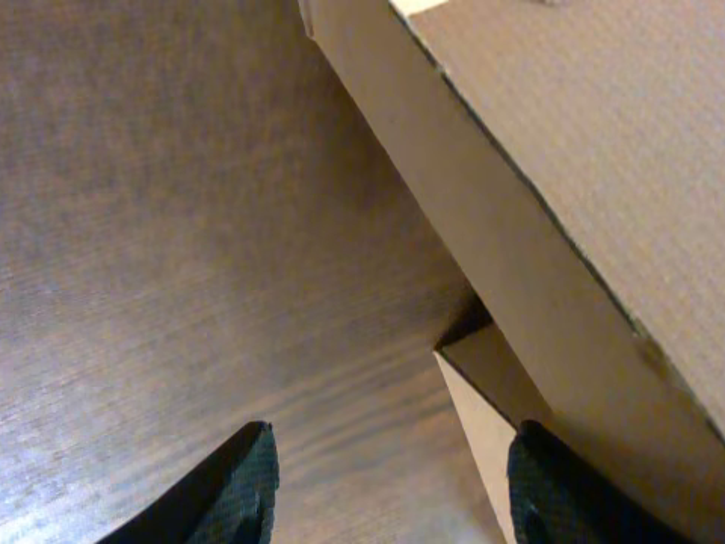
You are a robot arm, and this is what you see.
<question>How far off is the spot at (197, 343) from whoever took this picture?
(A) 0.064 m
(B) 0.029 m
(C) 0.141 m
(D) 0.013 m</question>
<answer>(C) 0.141 m</answer>
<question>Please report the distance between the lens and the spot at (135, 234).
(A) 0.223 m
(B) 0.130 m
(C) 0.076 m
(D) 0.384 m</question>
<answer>(B) 0.130 m</answer>
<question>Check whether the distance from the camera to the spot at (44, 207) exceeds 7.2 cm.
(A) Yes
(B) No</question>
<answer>(A) Yes</answer>
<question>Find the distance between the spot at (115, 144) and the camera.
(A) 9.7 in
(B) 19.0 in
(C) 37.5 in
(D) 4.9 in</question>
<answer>(D) 4.9 in</answer>
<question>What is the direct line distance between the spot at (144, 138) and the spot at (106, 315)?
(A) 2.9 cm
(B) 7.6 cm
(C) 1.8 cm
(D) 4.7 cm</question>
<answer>(D) 4.7 cm</answer>
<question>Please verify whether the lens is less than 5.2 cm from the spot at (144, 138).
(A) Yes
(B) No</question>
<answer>(B) No</answer>
